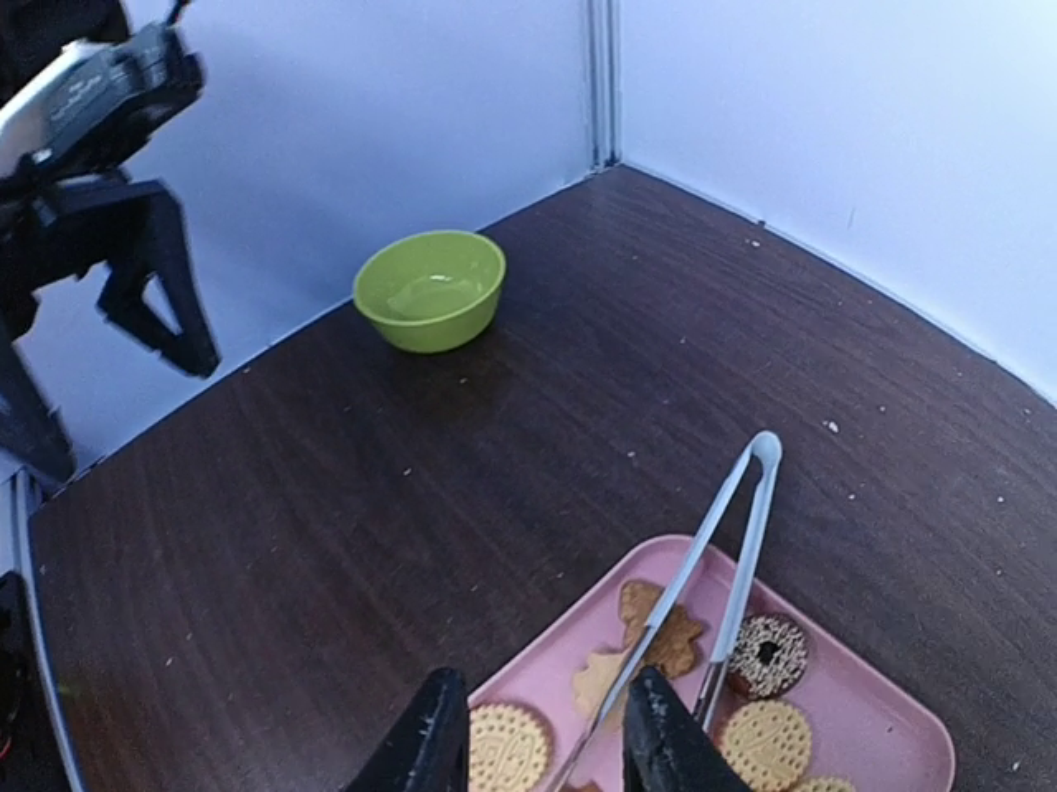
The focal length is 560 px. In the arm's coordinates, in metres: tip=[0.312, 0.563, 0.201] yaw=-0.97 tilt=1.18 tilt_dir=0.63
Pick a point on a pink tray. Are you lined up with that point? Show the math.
Pink tray: pixel (879, 741)
Where the gripper would land, going straight down: (573, 772)
Error right in the picture ≈ 0.155 m
Error up in the picture ≈ -0.008 m (as if seen from straight overhead; perspective puts the point's pixel above the landing spot)
Picture right, in the arm's axes = (cos(yaw), sin(yaw)) = (cos(-0.97), sin(-0.97)) = (0.565, -0.825)
Picture up, in the arm's axes = (-sin(yaw), cos(yaw)) = (0.825, 0.565)
Move = error right × picture right + error up × picture up = 0.155 × (0.565, -0.825) + (-0.008) × (0.825, 0.565) = (0.081, -0.132) m
Goal = tip + move = (0.312, 0.563) + (0.081, -0.132) = (0.393, 0.431) m
Distance to move = √(0.081² + (-0.132)²) = 0.155 m
Lined up (within 0.02 m)? 0.155 ≥ 0.02, so no
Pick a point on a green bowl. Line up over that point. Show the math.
Green bowl: pixel (426, 289)
Where the gripper would land, going straight down: (573, 772)
Error right in the picture ≈ -0.101 m
Error up in the picture ≈ 0.341 m
Picture right, in the arm's axes = (cos(yaw), sin(yaw)) = (cos(-0.97), sin(-0.97)) = (0.565, -0.825)
Picture up, in the arm's axes = (-sin(yaw), cos(yaw)) = (0.825, 0.565)
Move = error right × picture right + error up × picture up = -0.101 × (0.565, -0.825) + 0.341 × (0.825, 0.565) = (0.224, 0.276) m
Goal = tip + move = (0.312, 0.563) + (0.224, 0.276) = (0.536, 0.839) m
Distance to move = √(0.224² + 0.276²) = 0.355 m
Lined up already (within 0.02 m)? 0.355 ≥ 0.02, so no
